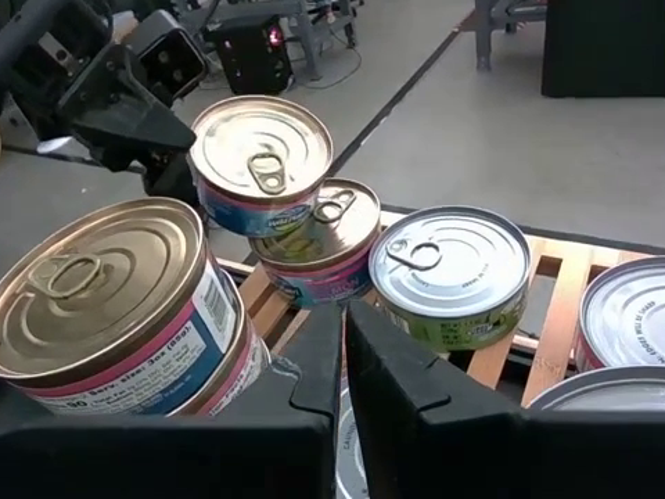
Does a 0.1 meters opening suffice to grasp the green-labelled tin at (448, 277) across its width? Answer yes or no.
Yes.
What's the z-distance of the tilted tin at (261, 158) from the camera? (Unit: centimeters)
25.5 centimeters.
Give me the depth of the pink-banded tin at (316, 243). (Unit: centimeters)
26.6 centimeters.
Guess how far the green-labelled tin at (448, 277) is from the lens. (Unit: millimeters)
238 millimeters.
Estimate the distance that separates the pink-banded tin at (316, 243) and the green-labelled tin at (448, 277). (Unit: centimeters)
7.7 centimeters.
